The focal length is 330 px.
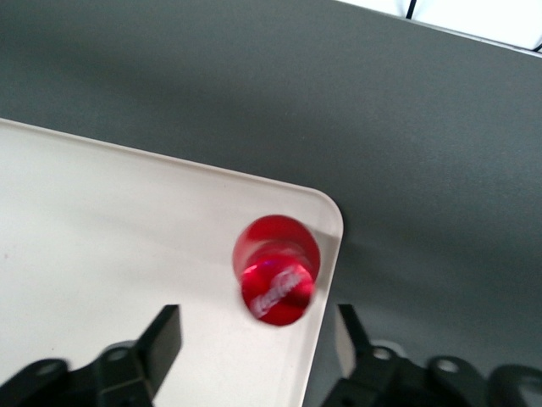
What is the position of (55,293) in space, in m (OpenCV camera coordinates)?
(-0.214, 0.087, 0.315)

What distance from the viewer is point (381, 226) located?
11.97 inches

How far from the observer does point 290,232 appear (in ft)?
0.72

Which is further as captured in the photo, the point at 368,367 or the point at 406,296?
the point at 406,296

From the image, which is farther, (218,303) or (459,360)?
(218,303)

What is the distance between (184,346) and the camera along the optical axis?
310 millimetres

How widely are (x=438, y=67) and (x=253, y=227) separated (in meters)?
0.23

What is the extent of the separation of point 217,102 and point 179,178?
0.08m

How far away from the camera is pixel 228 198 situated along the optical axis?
0.31 metres

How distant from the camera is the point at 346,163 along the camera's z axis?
305 mm

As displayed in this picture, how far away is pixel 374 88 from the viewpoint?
30.4 cm

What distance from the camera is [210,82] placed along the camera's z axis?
0.31m

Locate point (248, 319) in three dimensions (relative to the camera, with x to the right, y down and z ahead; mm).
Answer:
(-25, 109, 308)

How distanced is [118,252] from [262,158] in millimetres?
166

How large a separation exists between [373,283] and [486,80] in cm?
21.7

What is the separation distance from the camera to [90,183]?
31.3 centimetres

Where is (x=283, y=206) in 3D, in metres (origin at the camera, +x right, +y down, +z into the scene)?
(0.008, 0.002, 0.306)

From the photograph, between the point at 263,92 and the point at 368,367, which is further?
the point at 263,92

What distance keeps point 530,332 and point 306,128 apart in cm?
28.0

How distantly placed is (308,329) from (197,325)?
105 mm

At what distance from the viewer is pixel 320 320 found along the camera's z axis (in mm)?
305
